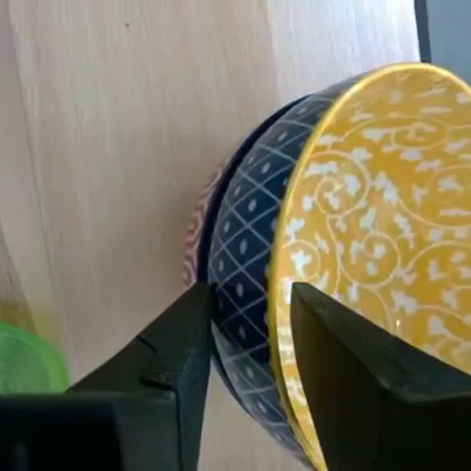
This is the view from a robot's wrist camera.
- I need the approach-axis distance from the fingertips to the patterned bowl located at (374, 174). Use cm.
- 6 cm
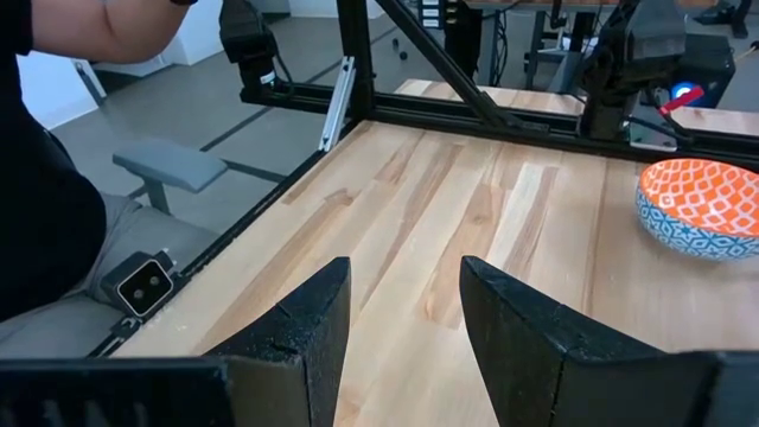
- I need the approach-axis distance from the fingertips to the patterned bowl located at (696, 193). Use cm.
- 28 cm
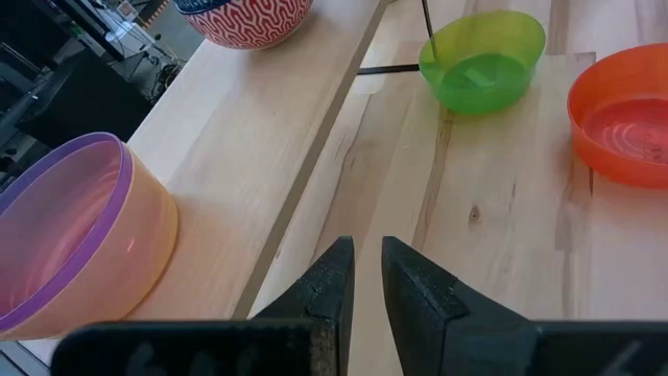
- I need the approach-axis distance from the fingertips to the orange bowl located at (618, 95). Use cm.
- 21 cm
